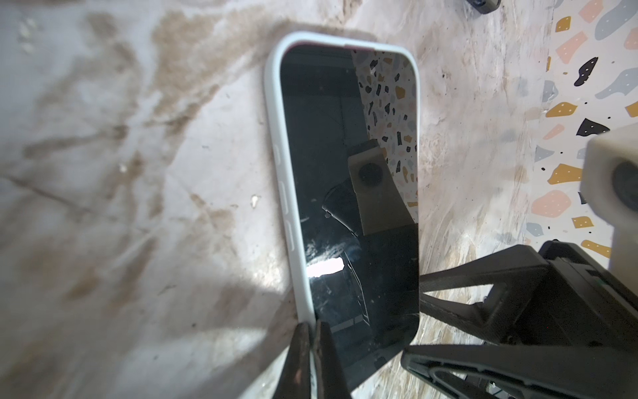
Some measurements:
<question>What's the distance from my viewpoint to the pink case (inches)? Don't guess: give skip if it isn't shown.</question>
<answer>skip</answer>
<question>How far does the spot at (98,99) lie from the point of view of this shot (inches)?</question>
<answer>about 2.1 inches</answer>
<question>How do the spot at (360,209) and the case compare, which is closer to the camera? Don't guess: give skip if it isn't shown.</question>
<answer>the case</answer>
